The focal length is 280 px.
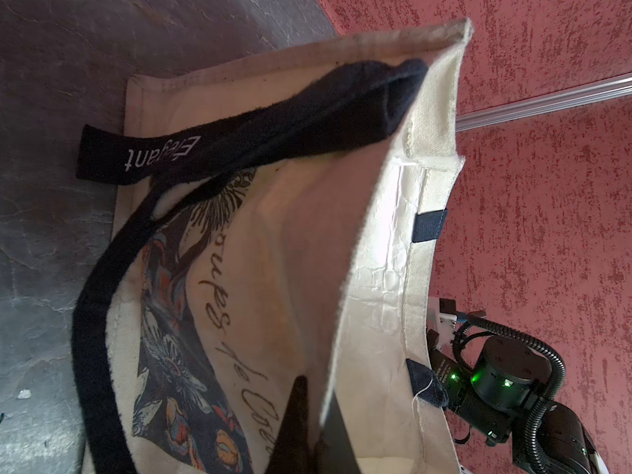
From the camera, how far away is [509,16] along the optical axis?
52.9 cm

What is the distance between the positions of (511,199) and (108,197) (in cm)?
89.2

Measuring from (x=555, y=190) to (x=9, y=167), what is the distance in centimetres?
98.2

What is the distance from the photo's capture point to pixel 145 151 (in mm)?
205

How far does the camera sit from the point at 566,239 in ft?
2.256

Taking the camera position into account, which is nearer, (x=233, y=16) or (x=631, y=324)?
(x=233, y=16)

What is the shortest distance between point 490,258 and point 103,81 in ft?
2.845

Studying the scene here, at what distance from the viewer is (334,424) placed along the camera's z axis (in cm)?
7.3

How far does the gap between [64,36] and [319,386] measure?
287mm

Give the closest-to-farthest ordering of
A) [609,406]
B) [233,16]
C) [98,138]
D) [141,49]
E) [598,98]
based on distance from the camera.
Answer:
[98,138] < [141,49] < [233,16] < [609,406] < [598,98]

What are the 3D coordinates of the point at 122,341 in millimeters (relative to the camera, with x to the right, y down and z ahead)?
(-153, 77, 217)

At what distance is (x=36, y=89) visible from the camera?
0.186 meters

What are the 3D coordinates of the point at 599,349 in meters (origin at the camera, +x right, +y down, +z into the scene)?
(0.629, 0.234, 0.627)

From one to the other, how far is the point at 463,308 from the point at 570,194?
376 millimetres

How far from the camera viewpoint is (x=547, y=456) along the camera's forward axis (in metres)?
0.316

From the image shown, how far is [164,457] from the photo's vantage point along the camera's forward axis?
20.3 centimetres

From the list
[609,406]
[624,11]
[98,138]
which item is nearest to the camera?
[98,138]

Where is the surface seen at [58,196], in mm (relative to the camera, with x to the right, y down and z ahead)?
(-186, -28, 195)

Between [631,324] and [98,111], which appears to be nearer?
[98,111]

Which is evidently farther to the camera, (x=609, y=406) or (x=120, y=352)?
(x=609, y=406)

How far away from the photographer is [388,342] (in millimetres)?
293

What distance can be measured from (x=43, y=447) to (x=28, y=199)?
15.8cm

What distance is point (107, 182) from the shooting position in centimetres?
21.7
